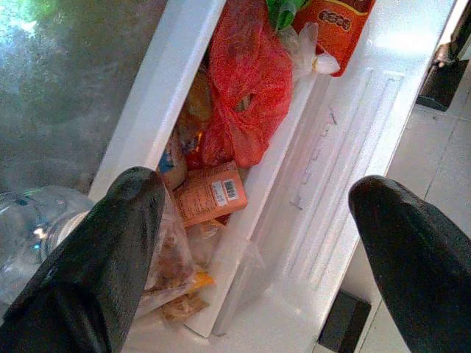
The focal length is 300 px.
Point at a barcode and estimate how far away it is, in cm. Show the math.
Position in the image: (231, 190)
Edge pixels: (227, 180), (234, 199)
Span in the image = sqrt((234 - 227)^2 + (199 - 180)^2) = 20 px
Actual span: about 2.2 cm
Distance = focal length * actual span / span in the image = 300 * 2.2 / 20 = 33.0 cm
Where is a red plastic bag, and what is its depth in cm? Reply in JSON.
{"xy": [247, 81], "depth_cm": 27.0}
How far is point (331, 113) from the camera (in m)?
0.539
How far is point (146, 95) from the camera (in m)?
0.163
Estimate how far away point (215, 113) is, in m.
0.295
